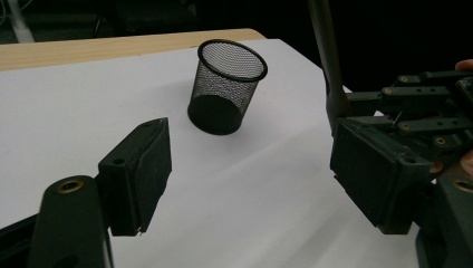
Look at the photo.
### If the cup at (232, 67) had been mistakenly moved to exactly where the blade at (337, 106) is, which way would it need to go back in the image, left or right? Return JSON.
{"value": "left"}

### Looking through the camera, which side of the cup at (232, 67) does the blade at (337, 106) not sit on, right or left? Return JSON.
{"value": "left"}

